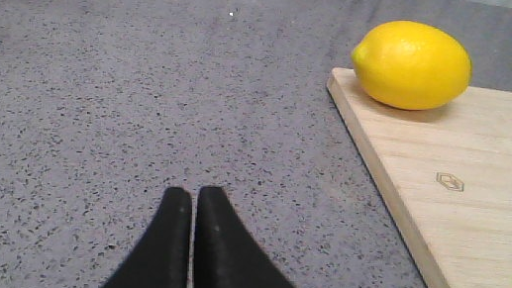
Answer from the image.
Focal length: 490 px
**Question:** What depth does the camera see the lemon at [409, 65] at? Tell me briefly.
**Answer:** Somewhere near 340 millimetres.

**Question:** Could you tell me the width of the lemon at [409, 65]? Tell me briefly.
**Answer:** roughly 81 millimetres

